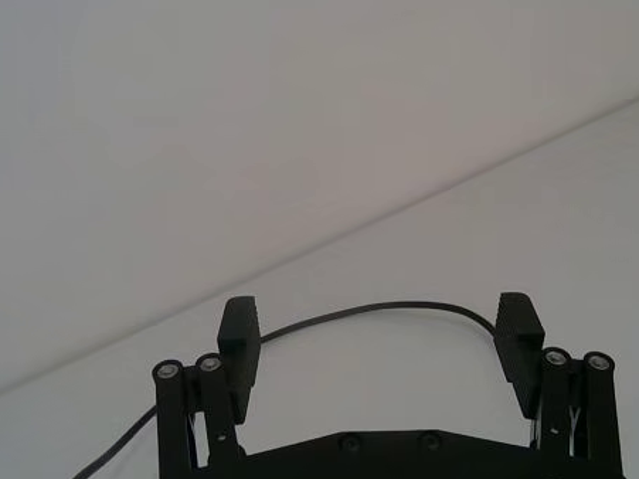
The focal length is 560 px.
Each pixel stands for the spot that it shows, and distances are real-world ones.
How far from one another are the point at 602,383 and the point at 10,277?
0.367 metres

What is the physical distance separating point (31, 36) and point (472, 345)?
1.062 ft

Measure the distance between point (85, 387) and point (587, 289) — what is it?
1.165ft

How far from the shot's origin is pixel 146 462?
330 mm

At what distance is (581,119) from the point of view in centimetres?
62.0

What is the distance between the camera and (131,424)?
1.191ft

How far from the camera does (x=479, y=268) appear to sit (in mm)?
411

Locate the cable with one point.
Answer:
(379, 303)

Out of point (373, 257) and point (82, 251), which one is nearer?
point (82, 251)

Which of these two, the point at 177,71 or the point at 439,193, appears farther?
the point at 439,193

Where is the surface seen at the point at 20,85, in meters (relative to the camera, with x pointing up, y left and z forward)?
(0.091, 0.177, 0.347)

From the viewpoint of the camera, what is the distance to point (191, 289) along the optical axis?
44.7cm

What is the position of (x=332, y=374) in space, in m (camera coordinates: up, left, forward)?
(-0.085, -0.008, 0.349)

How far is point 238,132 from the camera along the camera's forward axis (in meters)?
0.423

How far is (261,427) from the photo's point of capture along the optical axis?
1.056ft

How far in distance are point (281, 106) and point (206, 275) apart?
0.144 meters

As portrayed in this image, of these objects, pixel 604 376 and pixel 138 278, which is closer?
pixel 604 376

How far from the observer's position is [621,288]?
14.13 inches
